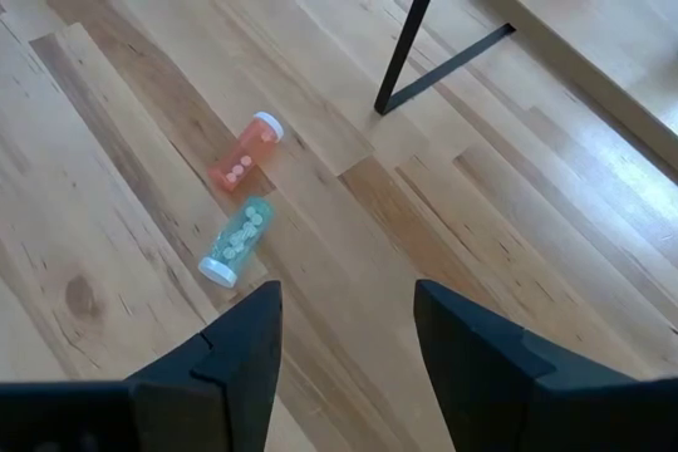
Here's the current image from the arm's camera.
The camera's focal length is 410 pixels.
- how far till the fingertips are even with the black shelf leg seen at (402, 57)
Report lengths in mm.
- Roughly 223 mm
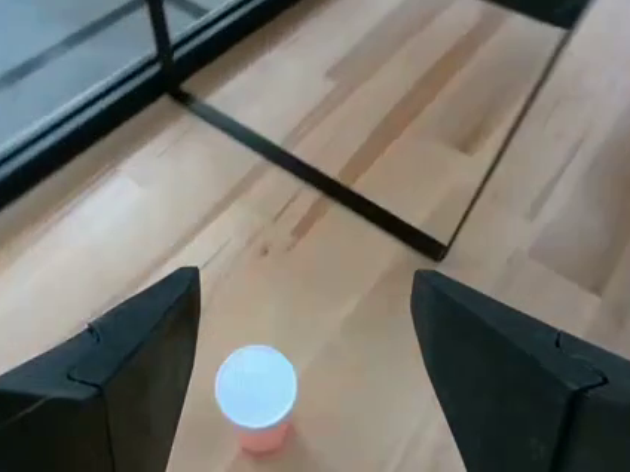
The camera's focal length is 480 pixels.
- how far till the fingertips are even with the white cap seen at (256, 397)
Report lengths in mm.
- Roughly 23 mm
